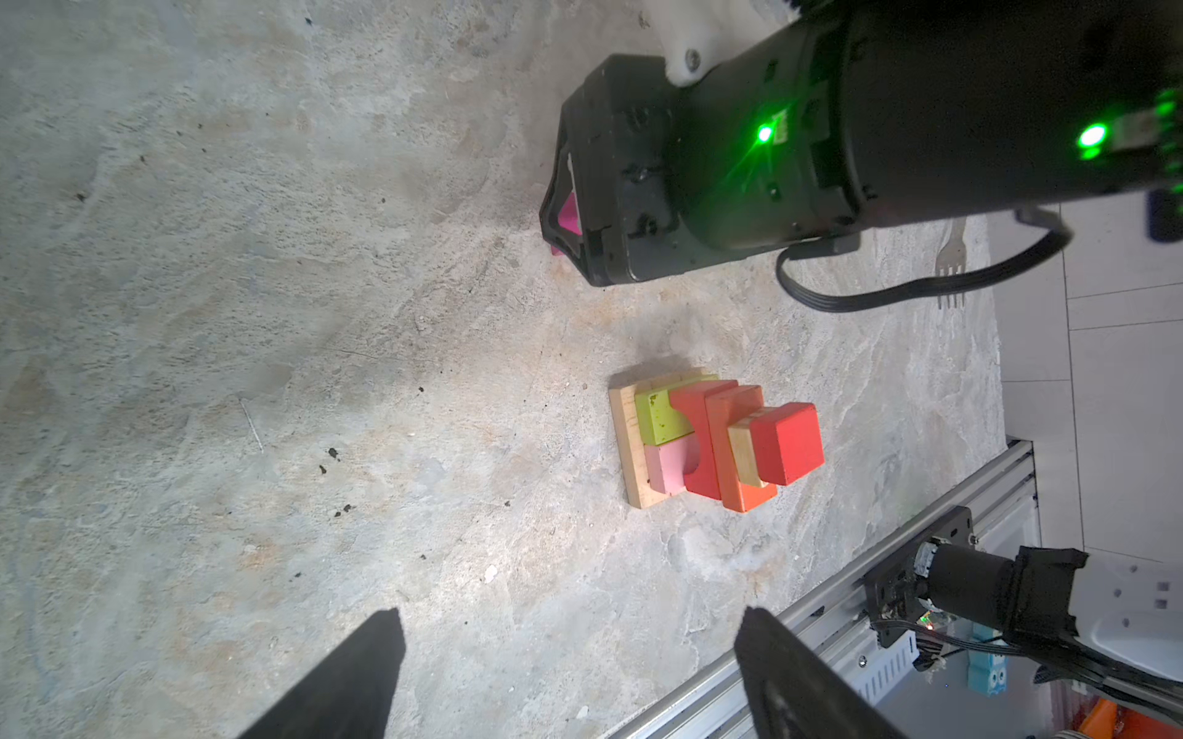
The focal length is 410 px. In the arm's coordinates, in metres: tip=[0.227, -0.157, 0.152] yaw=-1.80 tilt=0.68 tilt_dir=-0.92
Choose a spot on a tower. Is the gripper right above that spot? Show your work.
Tower: pixel (716, 441)
Where the gripper would land: (442, 505)
Gap right in the picture ≈ 0.132 m
Gap up in the picture ≈ 0.032 m
Picture right, in the arm's axes = (cos(yaw), sin(yaw)) = (cos(-1.80), sin(-1.80)) = (-0.227, -0.974)
Picture up, in the arm's axes = (-sin(yaw), cos(yaw)) = (0.974, -0.227)
Move = gap right × picture right + gap up × picture up = 0.132 × (-0.227, -0.974) + 0.032 × (0.974, -0.227) = (0.001, -0.136) m
New position = tip + move = (0.227, -0.157) + (0.001, -0.136) = (0.228, -0.293) m
Length of the move = √(0.001² + (-0.136)²) = 0.136 m
Lined up (within 0.02 m)? 0.136 ≥ 0.02, so no
